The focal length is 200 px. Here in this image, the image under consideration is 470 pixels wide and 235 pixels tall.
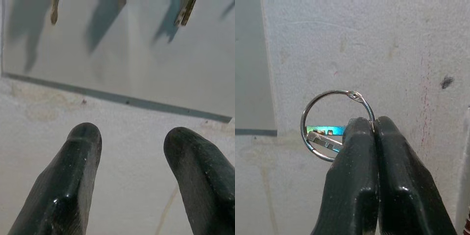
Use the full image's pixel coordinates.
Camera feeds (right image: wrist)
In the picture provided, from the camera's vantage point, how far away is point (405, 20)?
219mm

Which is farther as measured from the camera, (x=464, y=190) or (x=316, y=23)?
(x=464, y=190)

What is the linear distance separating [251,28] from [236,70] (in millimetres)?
56

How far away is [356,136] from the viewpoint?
7.5 cm

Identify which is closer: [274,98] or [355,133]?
[355,133]

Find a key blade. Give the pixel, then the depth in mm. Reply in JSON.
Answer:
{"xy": [325, 137], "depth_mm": 111}

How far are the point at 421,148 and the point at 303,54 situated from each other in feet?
0.633

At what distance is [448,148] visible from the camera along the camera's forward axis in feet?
0.856

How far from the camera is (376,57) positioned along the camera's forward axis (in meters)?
0.235

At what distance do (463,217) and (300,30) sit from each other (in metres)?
0.323

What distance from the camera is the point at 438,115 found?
0.816ft

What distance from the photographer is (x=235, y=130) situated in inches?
11.15

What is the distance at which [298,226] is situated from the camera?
33.4cm

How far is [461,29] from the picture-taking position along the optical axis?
0.216 metres

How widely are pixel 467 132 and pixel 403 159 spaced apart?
8.88 inches

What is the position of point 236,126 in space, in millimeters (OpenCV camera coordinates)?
(-162, 13, 280)

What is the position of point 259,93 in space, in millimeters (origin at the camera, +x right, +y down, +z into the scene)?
(-121, -31, 260)

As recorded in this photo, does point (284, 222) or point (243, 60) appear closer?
point (243, 60)
